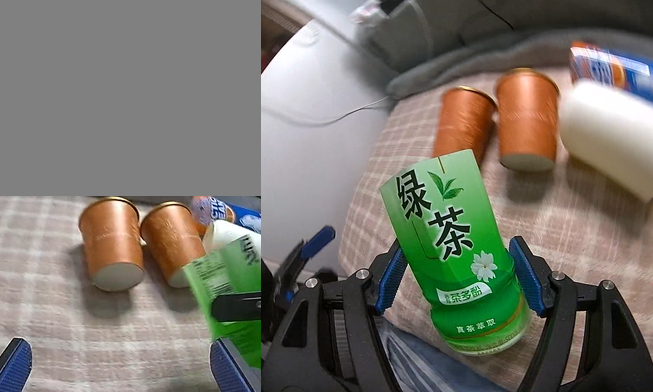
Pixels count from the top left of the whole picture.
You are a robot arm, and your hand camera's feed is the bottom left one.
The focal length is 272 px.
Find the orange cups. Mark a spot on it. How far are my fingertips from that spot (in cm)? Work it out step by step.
Where the fingertips would meet: at (121, 339), depth ≈ 13.1 cm
Orange cups: at (111, 244), depth ≈ 25.8 cm
Forward = object depth − fingertip depth = 25.8 − 13.1 = 12.7 cm
Right of the fingertips ≈ -1.0 cm
Down from the fingertips ≈ -5.8 cm
Total distance = √(forward² + right² + down²) = √(12.7² + (-1.0)² + (-5.8)²) = 14.0 cm
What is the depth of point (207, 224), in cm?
36.7
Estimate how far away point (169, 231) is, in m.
0.30
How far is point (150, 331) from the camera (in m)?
0.26
